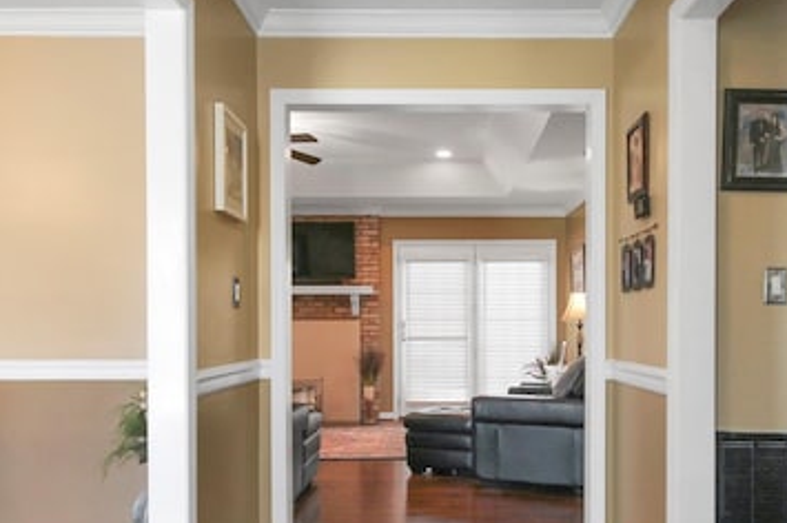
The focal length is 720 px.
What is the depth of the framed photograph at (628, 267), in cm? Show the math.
Endpoints: (627, 241), (626, 292)
Actual span ≈ 22.7 cm
Span in the image = sqrt((627 - 626)^2 + (292 - 241)^2) = 51 px
Depth = focal length * actual span / span in the image = 720 * 22.7 / 51 = 320.5 cm
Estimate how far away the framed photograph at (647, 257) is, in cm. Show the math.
Endpoints: (647, 232), (646, 288)
Actual span ≈ 22.6 cm
Span in the image = sqrt((647 - 646)^2 + (288 - 232)^2) = 56 px
Depth = focal length * actual span / span in the image = 720 * 22.6 / 56 = 290.6 cm
